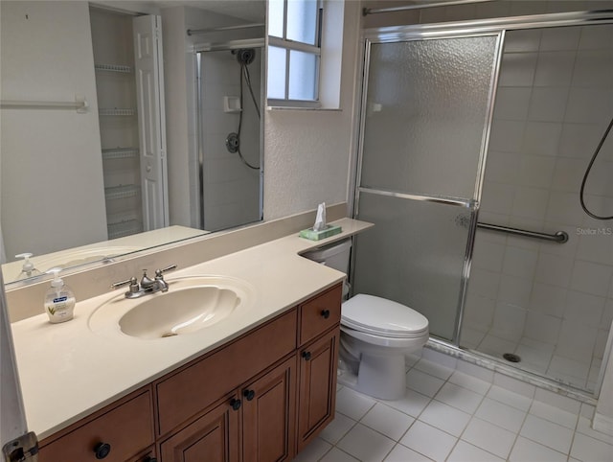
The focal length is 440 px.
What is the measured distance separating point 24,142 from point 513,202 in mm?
2613

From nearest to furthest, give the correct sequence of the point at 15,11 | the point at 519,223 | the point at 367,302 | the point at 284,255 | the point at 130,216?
1. the point at 15,11
2. the point at 130,216
3. the point at 284,255
4. the point at 367,302
5. the point at 519,223

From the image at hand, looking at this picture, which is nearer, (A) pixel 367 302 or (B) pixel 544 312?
(A) pixel 367 302

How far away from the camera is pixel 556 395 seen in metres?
2.24

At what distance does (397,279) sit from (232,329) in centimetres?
169

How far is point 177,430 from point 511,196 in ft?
7.95

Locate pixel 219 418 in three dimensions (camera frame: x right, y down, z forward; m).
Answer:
(-0.25, 0.55, 1.28)

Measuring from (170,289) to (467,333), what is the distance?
200 cm

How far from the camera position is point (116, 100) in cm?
140

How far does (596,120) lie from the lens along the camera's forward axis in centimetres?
246

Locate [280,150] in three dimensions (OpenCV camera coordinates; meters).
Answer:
(-0.13, -0.38, 2.11)

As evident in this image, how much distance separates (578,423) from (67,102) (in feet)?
8.35

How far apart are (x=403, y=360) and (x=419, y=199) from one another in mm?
912

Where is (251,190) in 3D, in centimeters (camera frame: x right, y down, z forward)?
(-25, -19, 202)

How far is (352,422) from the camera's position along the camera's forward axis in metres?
2.08

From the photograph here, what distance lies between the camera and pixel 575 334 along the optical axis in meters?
2.71

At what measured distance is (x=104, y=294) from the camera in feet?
4.68

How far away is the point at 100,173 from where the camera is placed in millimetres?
1395

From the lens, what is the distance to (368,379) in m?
2.26

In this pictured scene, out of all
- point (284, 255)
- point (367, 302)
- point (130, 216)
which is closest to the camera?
point (130, 216)

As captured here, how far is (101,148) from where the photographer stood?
1.39 m

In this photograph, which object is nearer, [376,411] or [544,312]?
[376,411]

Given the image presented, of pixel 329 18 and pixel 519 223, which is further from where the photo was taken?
pixel 519 223
